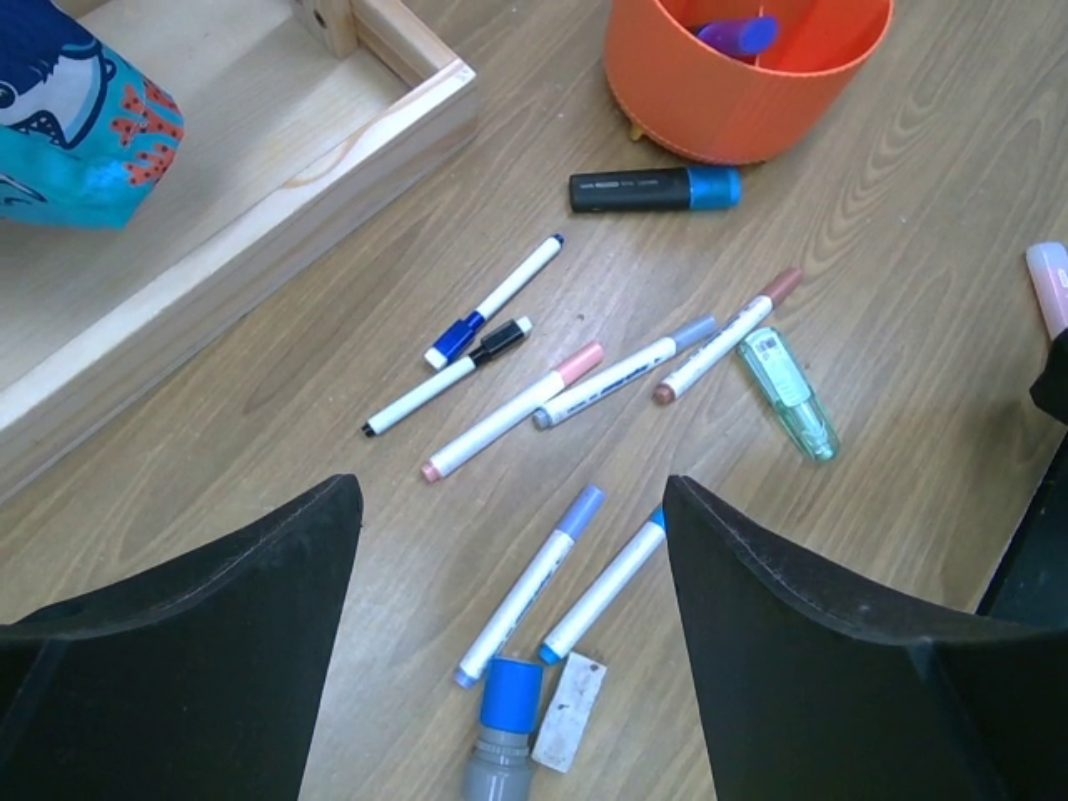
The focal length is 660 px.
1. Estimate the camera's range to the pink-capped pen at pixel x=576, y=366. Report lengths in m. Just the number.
0.37
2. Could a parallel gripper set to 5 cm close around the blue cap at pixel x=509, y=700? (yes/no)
Yes.
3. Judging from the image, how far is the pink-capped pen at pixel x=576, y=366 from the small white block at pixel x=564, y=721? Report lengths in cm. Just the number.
19
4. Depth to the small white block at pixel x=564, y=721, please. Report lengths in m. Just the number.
0.32
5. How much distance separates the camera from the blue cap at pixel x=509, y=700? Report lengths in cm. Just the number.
31
